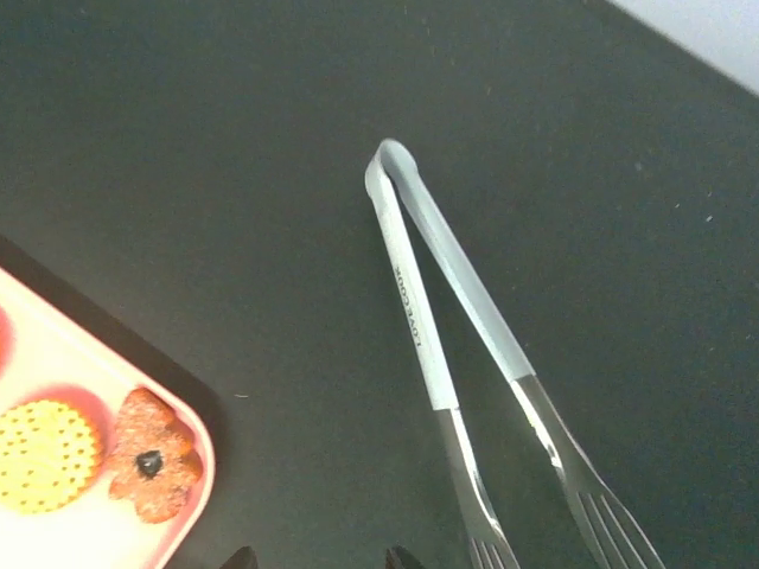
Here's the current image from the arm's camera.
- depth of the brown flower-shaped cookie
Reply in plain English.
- Roughly 218 mm from the viewpoint.
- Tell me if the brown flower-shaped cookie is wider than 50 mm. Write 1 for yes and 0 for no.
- 0
